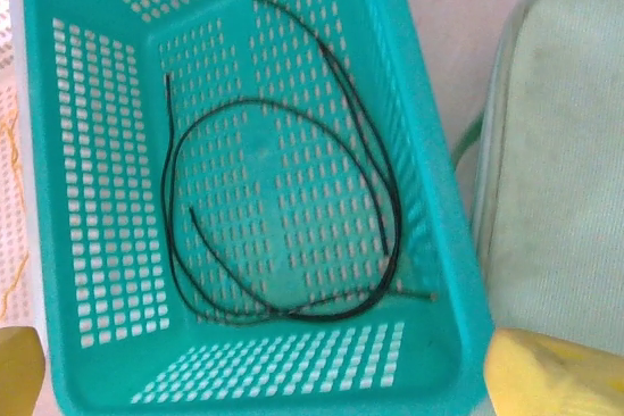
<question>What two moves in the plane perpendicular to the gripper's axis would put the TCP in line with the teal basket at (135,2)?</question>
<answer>11.1 centimeters left; 4.5 centimeters up</answer>
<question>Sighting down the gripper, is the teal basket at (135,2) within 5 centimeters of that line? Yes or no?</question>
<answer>no</answer>
